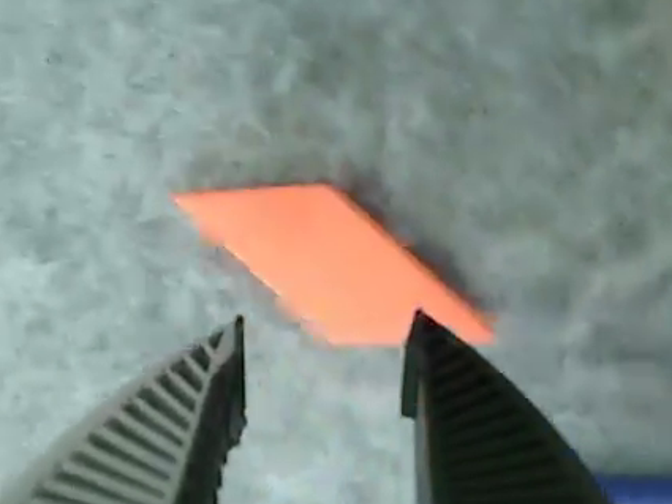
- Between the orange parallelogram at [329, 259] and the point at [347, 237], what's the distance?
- 7mm
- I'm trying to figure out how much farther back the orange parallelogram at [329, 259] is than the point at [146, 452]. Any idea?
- 67mm
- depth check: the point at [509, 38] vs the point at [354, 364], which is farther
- the point at [354, 364]
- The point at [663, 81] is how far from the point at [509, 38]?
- 31mm
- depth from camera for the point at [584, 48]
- 143mm
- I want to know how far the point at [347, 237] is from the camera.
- 156mm
